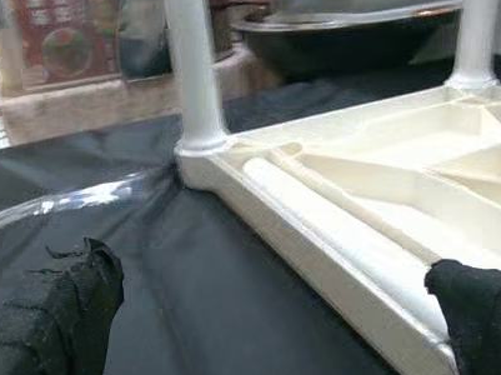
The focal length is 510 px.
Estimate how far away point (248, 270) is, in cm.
34.3
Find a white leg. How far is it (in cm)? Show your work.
Pixel: (205, 134)
Endpoints: (169, 33), (209, 28)
Size in the image = sqrt((209 - 169)^2 + (33 - 28)^2) = 40 px
True size ≈ 3.5 cm
Distance from the camera = focal length * true size / size in the image = 510 * 3.5 / 40 = 44.6 cm
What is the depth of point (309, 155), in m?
0.433
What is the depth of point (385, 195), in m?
0.395
